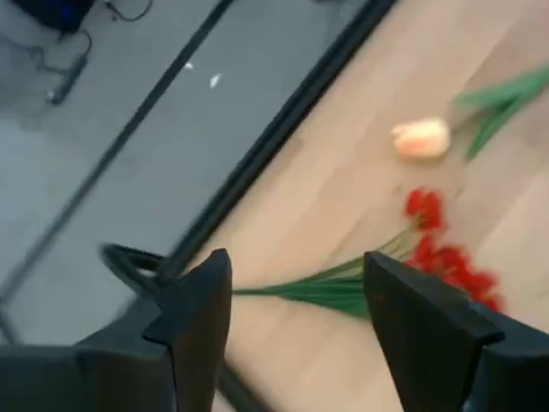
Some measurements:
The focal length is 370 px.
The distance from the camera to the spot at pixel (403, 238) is 34.1 cm.
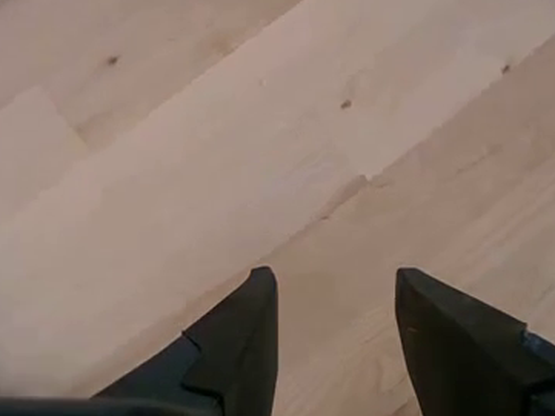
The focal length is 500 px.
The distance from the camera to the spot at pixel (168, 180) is 24.9 cm.
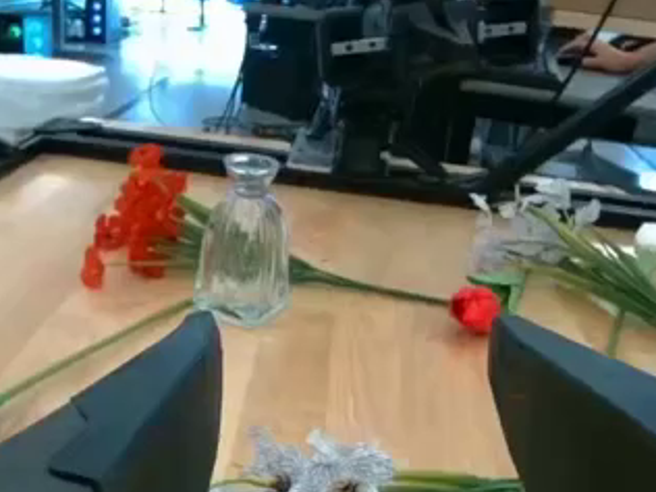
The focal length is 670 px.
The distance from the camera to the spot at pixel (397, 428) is 39.0 cm.
